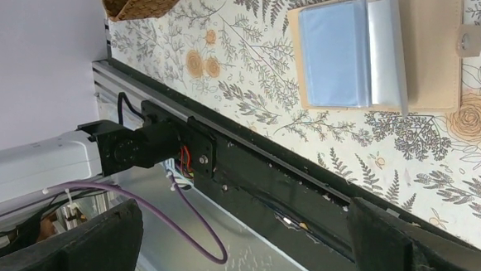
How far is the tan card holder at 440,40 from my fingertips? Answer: 22.7 cm
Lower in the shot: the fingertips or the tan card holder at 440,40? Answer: the fingertips
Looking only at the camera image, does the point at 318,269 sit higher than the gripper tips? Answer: no
